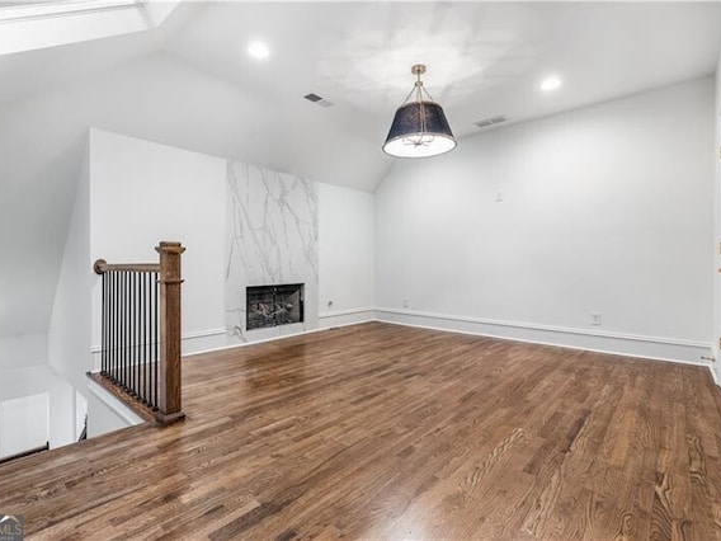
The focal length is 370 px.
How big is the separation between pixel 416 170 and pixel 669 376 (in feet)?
13.3

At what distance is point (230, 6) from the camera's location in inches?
101

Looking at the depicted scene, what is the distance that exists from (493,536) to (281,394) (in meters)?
1.89

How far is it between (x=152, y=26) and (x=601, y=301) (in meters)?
5.11

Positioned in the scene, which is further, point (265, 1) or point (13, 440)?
point (13, 440)

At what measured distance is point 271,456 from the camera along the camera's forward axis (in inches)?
77.4

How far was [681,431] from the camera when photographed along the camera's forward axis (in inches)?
92.1

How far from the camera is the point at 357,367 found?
367 centimetres

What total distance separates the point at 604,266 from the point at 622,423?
2.39 meters

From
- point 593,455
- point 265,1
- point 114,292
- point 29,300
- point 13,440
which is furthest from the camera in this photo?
point 13,440

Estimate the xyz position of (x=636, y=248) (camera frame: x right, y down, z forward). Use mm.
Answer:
(3024, -243, 4104)

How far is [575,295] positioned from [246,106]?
4412 millimetres

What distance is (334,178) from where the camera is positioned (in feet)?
18.9

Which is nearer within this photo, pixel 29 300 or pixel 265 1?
pixel 265 1

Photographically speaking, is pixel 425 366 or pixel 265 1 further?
pixel 425 366

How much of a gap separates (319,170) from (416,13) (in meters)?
2.98

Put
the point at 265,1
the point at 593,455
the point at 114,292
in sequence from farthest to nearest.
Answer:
the point at 114,292 > the point at 265,1 > the point at 593,455

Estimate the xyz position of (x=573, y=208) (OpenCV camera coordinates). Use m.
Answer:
(2.56, -0.74, 4.48)

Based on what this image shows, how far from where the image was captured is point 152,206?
3.84 m

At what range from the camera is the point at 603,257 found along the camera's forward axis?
430cm

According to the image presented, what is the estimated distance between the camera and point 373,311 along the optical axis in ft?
21.5

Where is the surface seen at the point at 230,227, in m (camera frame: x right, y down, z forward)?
(-1.64, -0.53, 4.54)

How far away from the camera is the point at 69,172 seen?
137 inches
